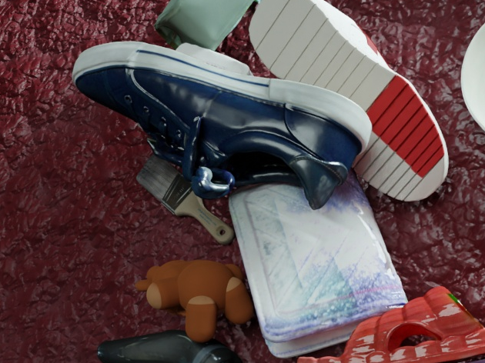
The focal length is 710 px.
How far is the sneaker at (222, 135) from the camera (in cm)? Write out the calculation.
Edges: (73, 65), (356, 159)
Physical span across the view ≈ 26.2 cm
Apparent span = sqrt((356 - 73)^2 + (159 - 65)^2) = 298 px
Depth = focal length * physical span / apparent span = 710 * 26.2 / 298 = 62.4 cm
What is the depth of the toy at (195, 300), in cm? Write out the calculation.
Edges: (136, 289), (247, 289)
Physical span across the view ≈ 10.1 cm
Apparent span = 247 - 136 = 111 px
Depth = focal length * physical span / apparent span = 710 * 10.1 / 111 = 64.6 cm
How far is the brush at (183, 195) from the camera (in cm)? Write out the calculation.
Edges: (144, 164), (230, 243)
Physical span across the view ≈ 12.1 cm
Apparent span = sqrt((230 - 144)^2 + (243 - 164)^2) = 117 px
Depth = focal length * physical span / apparent span = 710 * 12.1 / 117 = 73.4 cm
